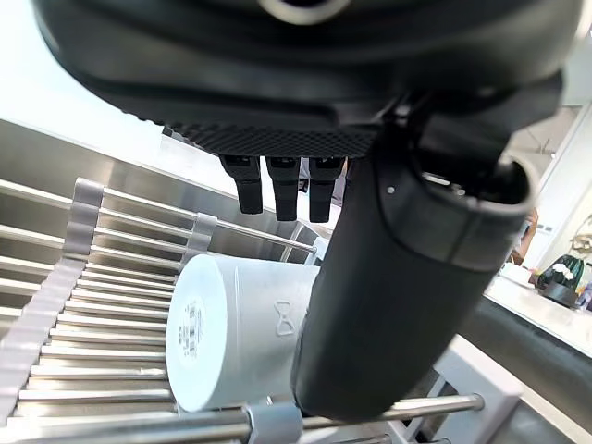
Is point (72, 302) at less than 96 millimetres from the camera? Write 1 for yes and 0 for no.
0

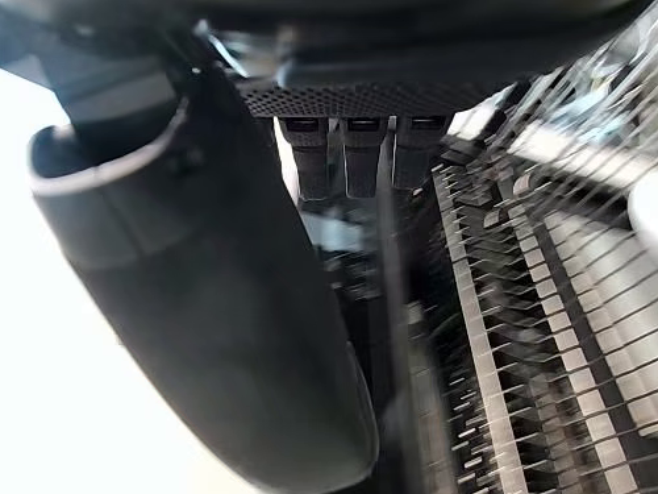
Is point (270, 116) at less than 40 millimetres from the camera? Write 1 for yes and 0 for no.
0

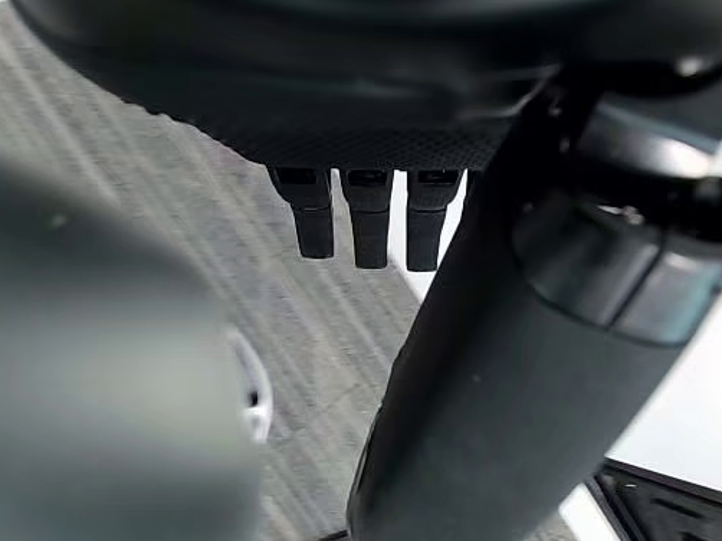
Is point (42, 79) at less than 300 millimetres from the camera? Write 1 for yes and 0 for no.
0

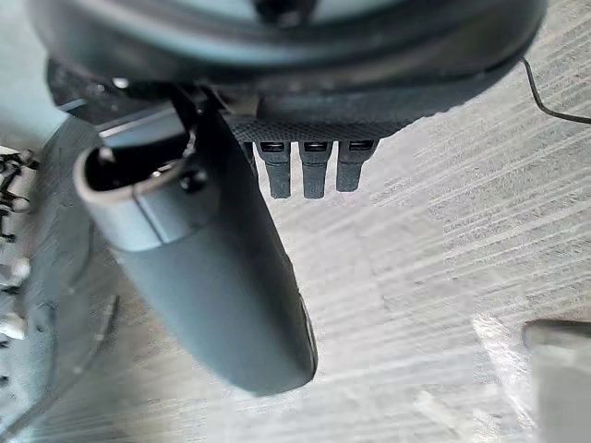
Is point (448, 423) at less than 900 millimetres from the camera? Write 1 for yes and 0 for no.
1

